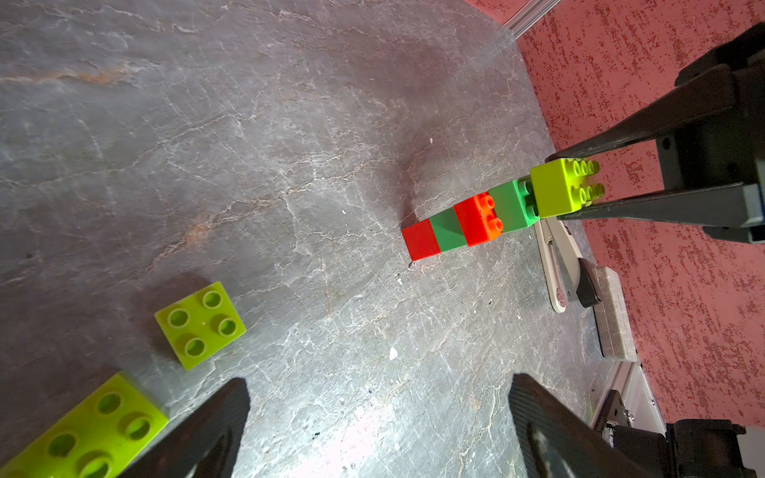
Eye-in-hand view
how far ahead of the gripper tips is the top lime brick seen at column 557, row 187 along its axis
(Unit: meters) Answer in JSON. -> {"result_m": 0.099}
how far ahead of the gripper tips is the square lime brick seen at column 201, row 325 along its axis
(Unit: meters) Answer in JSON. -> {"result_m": 0.044}
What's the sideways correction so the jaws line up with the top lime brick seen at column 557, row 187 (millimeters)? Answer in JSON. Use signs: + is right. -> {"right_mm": 110}
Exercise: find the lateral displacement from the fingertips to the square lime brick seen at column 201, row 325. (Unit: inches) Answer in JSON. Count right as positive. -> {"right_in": -3.7}
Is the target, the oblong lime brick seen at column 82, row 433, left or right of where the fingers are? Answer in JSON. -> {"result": "left"}
